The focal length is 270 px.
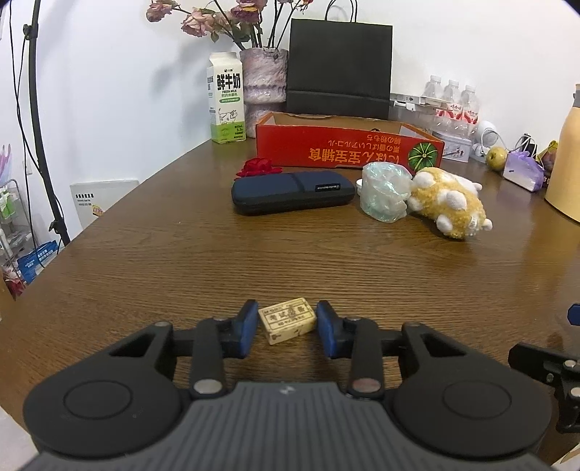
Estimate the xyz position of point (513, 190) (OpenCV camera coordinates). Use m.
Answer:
(0.503, -0.113, 0.438)

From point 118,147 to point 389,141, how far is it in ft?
2.96

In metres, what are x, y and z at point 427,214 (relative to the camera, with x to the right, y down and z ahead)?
(0.158, -0.030, 0.277)

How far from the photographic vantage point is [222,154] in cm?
51.9

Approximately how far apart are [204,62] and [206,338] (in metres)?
0.83

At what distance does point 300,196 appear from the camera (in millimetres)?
285

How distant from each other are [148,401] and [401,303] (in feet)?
0.57

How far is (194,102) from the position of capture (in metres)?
0.72

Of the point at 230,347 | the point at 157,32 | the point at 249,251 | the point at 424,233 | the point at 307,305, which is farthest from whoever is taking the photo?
the point at 157,32

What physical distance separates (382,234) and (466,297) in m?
0.11

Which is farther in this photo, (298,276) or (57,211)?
(57,211)

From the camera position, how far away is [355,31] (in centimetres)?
48.8

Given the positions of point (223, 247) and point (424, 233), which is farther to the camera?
point (424, 233)

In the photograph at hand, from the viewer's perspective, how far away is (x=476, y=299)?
17.8 centimetres

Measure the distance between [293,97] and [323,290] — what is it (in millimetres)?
559

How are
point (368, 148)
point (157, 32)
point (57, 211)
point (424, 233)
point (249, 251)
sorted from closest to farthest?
point (249, 251)
point (424, 233)
point (368, 148)
point (57, 211)
point (157, 32)

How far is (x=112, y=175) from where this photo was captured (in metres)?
0.87

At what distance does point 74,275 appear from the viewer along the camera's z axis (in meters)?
0.19

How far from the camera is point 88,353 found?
130 millimetres

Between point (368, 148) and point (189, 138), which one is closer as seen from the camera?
point (368, 148)

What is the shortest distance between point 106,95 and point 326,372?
3.470 ft

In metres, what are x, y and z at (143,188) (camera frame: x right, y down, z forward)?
(-0.223, -0.081, 0.370)

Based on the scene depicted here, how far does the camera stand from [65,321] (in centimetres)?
14.9
